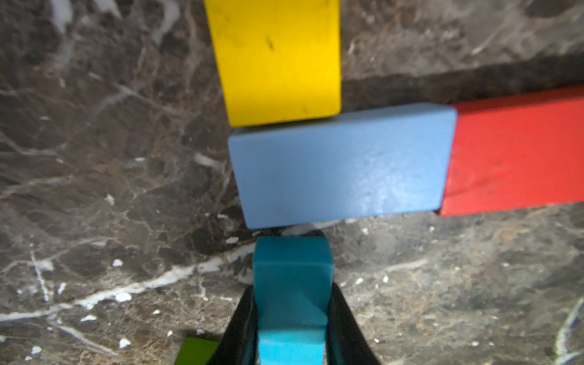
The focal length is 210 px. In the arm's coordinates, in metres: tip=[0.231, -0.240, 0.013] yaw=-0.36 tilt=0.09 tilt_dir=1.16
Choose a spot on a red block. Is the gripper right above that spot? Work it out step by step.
Red block: at (519, 154)
Going straight down, the gripper lands at: (287, 293)
Offset right in the picture ~ 0.061 m
Offset up in the picture ~ 0.068 m
Picture right, in the arm's axes = (cos(yaw), sin(yaw)) = (cos(-0.36), sin(-0.36)) = (0.936, -0.352)
Picture up, in the arm's axes = (-sin(yaw), cos(yaw)) = (0.352, 0.936)
Move = offset right * picture right + offset up * picture up = 0.061 * (0.936, -0.352) + 0.068 * (0.352, 0.936) = (0.081, 0.042) m
New position = tip + move = (0.231, -0.240) + (0.081, 0.042) = (0.312, -0.198) m
Distance to move = sqrt(0.081**2 + 0.042**2) = 0.091 m
Lined up (within 0.02 m)? 0.091 >= 0.02, so no
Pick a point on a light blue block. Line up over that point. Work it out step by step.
Light blue block: at (342, 165)
Going straight down, the gripper lands at: (287, 293)
Offset right in the picture ~ 0.014 m
Offset up in the picture ~ 0.064 m
Picture right, in the arm's axes = (cos(yaw), sin(yaw)) = (cos(-0.36), sin(-0.36)) = (0.936, -0.352)
Picture up, in the arm's axes = (-sin(yaw), cos(yaw)) = (0.352, 0.936)
Move = offset right * picture right + offset up * picture up = 0.014 * (0.936, -0.352) + 0.064 * (0.352, 0.936) = (0.036, 0.055) m
New position = tip + move = (0.231, -0.240) + (0.036, 0.055) = (0.267, -0.185) m
Distance to move = sqrt(0.036**2 + 0.055**2) = 0.066 m
Already lined up (within 0.02 m)? 0.066 >= 0.02, so no
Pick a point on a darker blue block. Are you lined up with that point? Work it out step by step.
Darker blue block: at (292, 271)
Going straight down, the gripper lands at: (287, 293)
Offset right in the picture ~ 0.002 m
Offset up in the picture ~ 0.025 m
Picture right, in the arm's axes = (cos(yaw), sin(yaw)) = (cos(-0.36), sin(-0.36)) = (0.936, -0.352)
Picture up, in the arm's axes = (-sin(yaw), cos(yaw)) = (0.352, 0.936)
Move = offset right * picture right + offset up * picture up = 0.002 * (0.936, -0.352) + 0.025 * (0.352, 0.936) = (0.011, 0.023) m
New position = tip + move = (0.231, -0.240) + (0.011, 0.023) = (0.242, -0.217) m
Distance to move = sqrt(0.011**2 + 0.023**2) = 0.025 m
Lined up (within 0.02 m)? 0.025 >= 0.02, so no
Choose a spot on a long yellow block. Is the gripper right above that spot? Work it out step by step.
Long yellow block: at (274, 57)
Going straight down, the gripper lands at: (287, 293)
Offset right in the picture ~ -0.002 m
Offset up in the picture ~ 0.089 m
Picture right, in the arm's axes = (cos(yaw), sin(yaw)) = (cos(-0.36), sin(-0.36)) = (0.936, -0.352)
Picture up, in the arm's axes = (-sin(yaw), cos(yaw)) = (0.352, 0.936)
Move = offset right * picture right + offset up * picture up = -0.002 * (0.936, -0.352) + 0.089 * (0.352, 0.936) = (0.029, 0.084) m
New position = tip + move = (0.231, -0.240) + (0.029, 0.084) = (0.260, -0.156) m
Distance to move = sqrt(0.029**2 + 0.084**2) = 0.089 m
Lined up (within 0.02 m)? 0.089 >= 0.02, so no
